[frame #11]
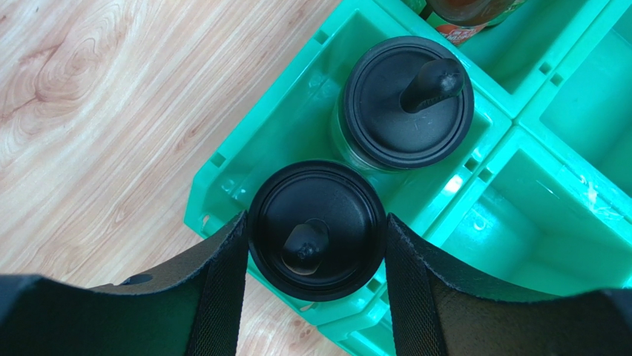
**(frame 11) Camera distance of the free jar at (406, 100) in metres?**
0.135 metres.

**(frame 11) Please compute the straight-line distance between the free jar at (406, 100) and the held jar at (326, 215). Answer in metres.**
0.059 metres.

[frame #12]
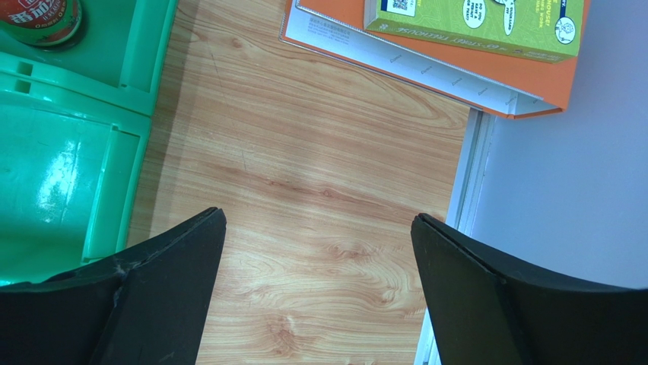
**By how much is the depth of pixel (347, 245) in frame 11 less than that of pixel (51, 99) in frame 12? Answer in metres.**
0.050 metres.

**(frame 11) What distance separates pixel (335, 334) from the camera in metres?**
0.215 metres.

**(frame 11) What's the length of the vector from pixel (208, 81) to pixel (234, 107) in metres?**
0.029 metres.

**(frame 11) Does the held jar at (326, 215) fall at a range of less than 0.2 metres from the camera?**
Yes.

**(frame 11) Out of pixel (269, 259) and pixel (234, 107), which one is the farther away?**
Pixel (234, 107).

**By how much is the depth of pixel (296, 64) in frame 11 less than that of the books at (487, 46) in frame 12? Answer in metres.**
0.099 metres.

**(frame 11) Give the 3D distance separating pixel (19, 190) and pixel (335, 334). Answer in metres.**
0.265 metres.

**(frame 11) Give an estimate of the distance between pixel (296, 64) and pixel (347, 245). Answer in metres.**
0.105 metres.

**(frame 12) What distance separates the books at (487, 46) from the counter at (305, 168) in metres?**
0.192 metres.

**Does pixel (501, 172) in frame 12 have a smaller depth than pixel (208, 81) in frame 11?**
No.

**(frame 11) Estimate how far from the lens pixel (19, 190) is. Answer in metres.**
0.247 metres.

